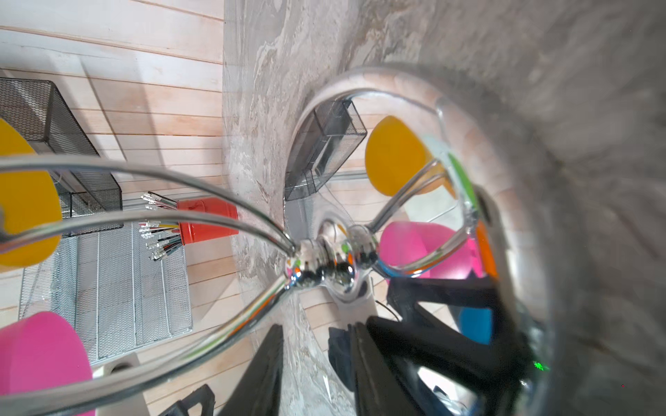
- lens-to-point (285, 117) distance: 19.6 centimetres
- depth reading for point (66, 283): 55.5 centimetres
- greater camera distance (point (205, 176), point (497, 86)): point (205, 176)
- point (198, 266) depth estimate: 75.6 centimetres
